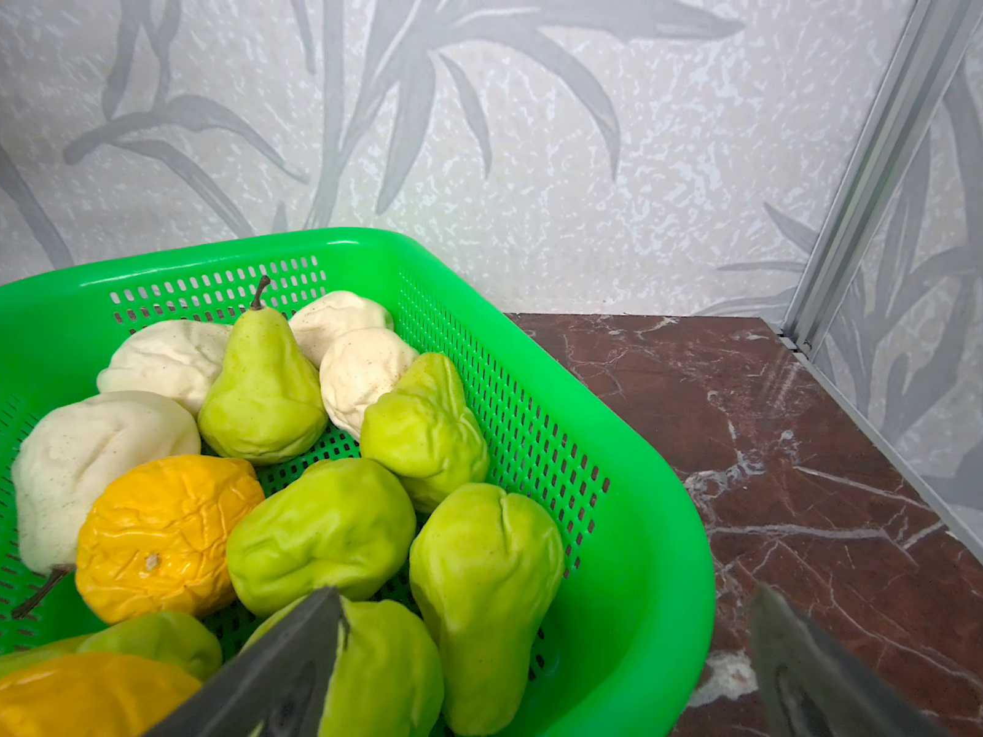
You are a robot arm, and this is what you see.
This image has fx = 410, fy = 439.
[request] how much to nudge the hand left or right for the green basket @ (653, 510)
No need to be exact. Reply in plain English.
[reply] Taken left-right from the claw, the green basket is located 4 centimetres right.
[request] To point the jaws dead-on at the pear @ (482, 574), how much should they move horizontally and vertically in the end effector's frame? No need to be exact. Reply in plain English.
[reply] To line the gripper up with the pear @ (482, 574) in its own frame, it should move 2 centimetres left and 4 centimetres down.
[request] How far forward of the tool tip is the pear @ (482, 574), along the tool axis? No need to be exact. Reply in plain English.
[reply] The remaining forward travel before the fingers are even with the pear is 4 centimetres.
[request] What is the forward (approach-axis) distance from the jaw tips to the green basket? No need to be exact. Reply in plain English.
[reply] The approach-axis offset between the TCP and the green basket is 4 centimetres.
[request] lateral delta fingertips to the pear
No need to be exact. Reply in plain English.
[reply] The off-center distance of the pear from the gripper centerline is 2 centimetres left.
